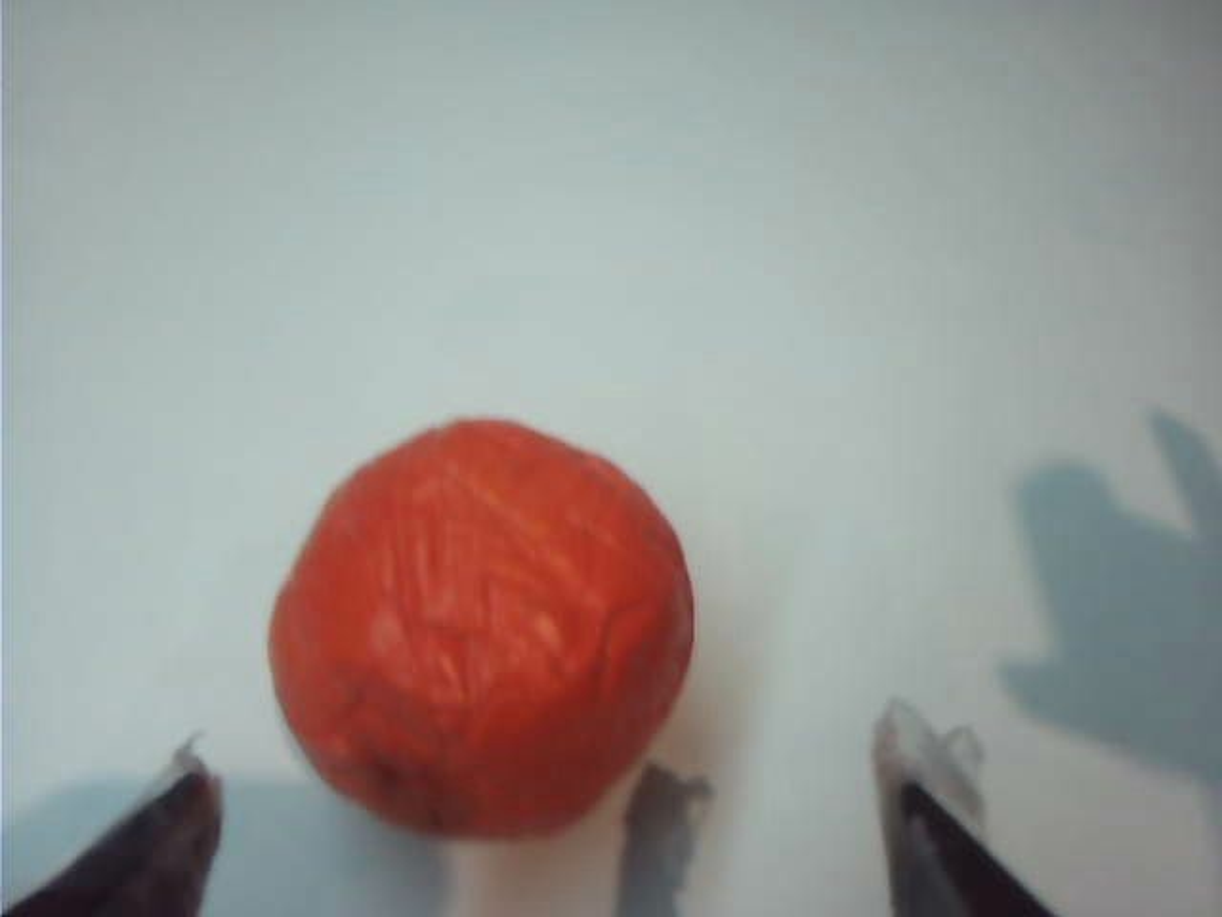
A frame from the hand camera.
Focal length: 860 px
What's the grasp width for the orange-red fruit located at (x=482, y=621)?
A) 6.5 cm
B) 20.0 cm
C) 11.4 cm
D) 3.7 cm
A)
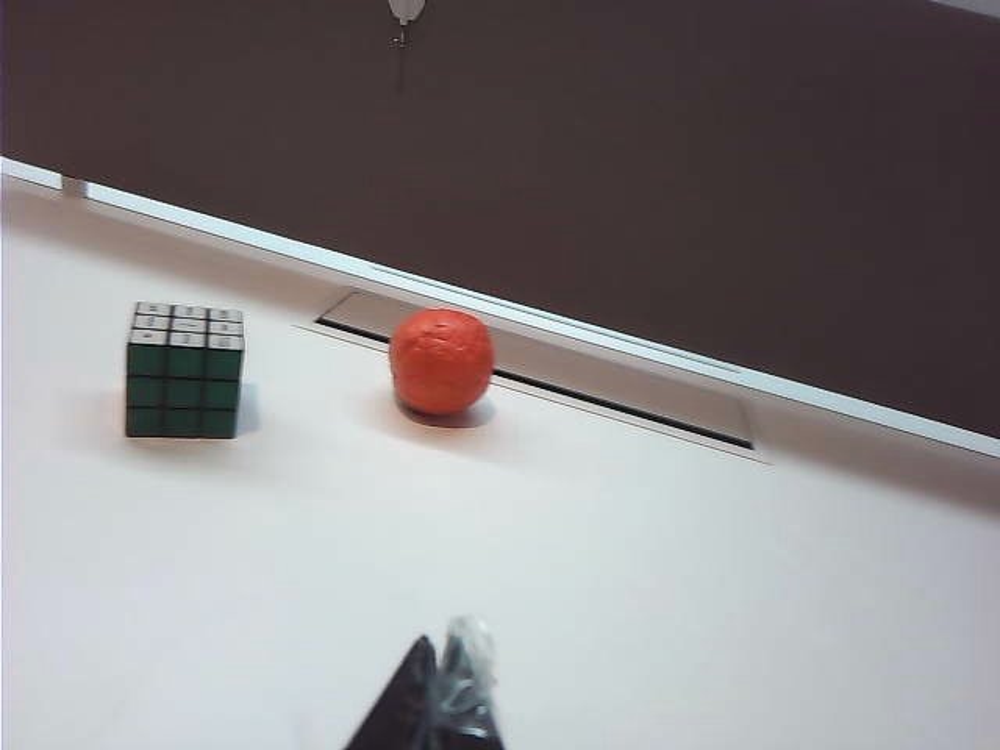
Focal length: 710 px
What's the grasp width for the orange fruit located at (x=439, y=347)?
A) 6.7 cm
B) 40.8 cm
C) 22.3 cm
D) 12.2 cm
A)
